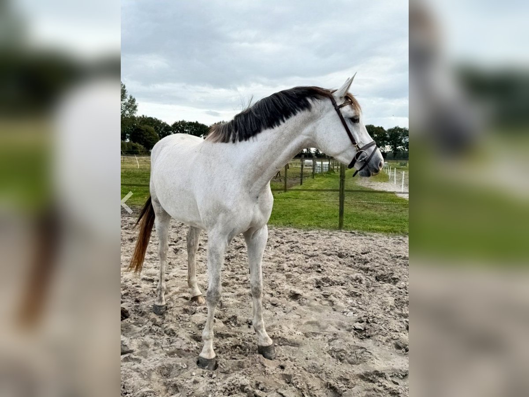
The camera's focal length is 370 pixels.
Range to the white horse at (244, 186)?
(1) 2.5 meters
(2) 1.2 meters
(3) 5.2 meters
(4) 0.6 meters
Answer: (1) 2.5 meters
